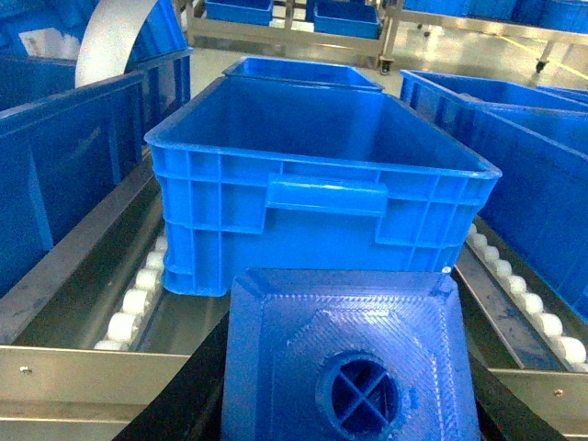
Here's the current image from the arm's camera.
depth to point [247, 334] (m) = 0.064
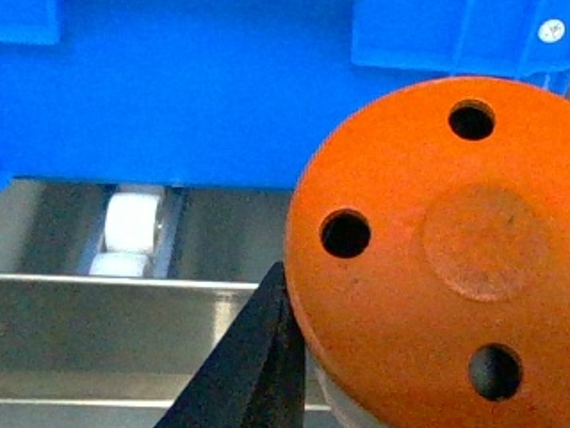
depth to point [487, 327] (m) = 0.070
